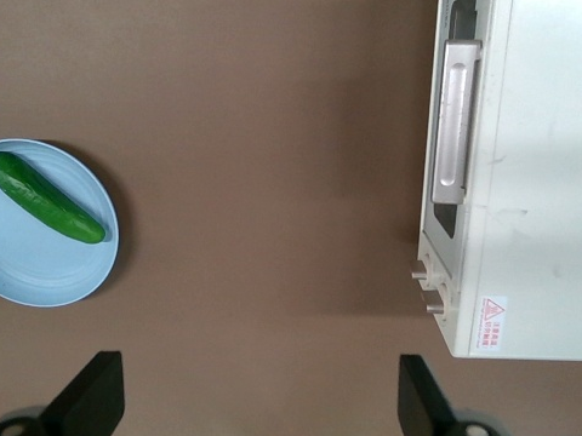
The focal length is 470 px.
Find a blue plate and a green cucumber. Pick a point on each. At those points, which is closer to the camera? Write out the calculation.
Blue plate: at (28, 263), depth ~ 62.2 cm
Green cucumber: at (17, 178), depth ~ 55.7 cm
Comparison: 55.7 < 62.2
Closer: green cucumber
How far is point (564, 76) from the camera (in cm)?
34.9
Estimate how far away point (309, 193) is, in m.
0.596
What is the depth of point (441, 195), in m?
0.396
